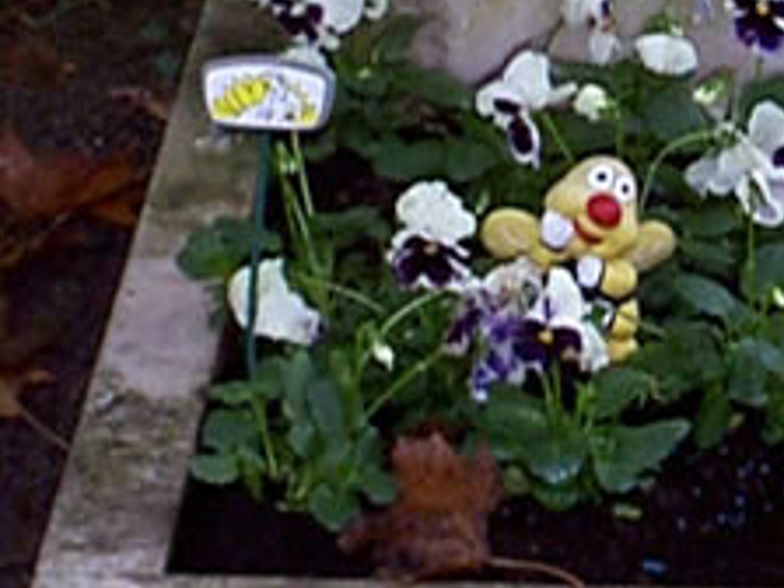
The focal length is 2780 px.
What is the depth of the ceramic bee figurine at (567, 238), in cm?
328.1
